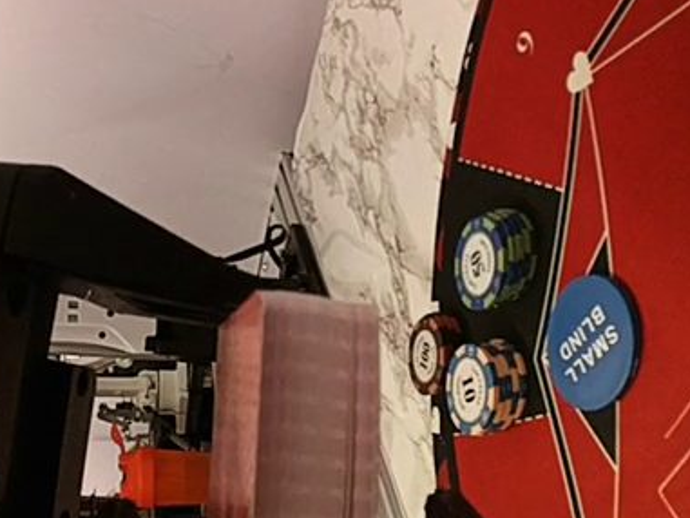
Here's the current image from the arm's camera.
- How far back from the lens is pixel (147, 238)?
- 11.9 cm
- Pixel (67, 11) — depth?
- 55.1 cm
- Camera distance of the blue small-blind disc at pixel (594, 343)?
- 20.9 cm
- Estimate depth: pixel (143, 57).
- 60.4 cm
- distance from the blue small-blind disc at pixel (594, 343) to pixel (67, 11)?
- 57.3 cm
